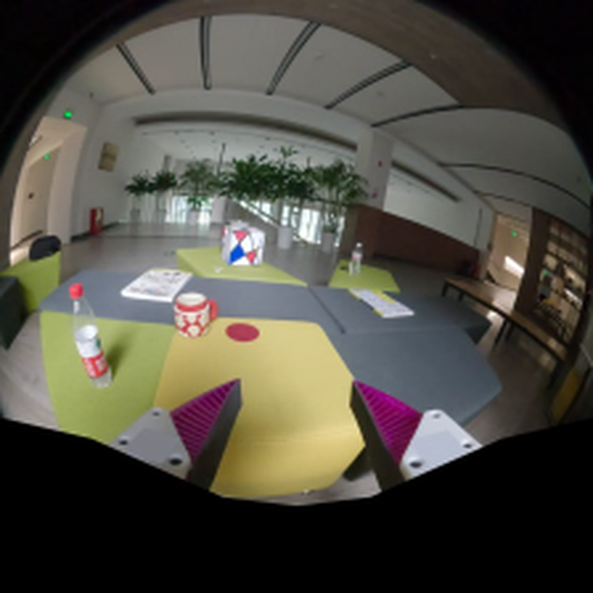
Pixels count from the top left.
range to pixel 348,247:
511.6 cm
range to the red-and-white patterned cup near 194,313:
51.5 cm
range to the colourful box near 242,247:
130.4 cm
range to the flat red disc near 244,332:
61.4 cm
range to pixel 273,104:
343.9 cm
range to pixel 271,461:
32.7 cm
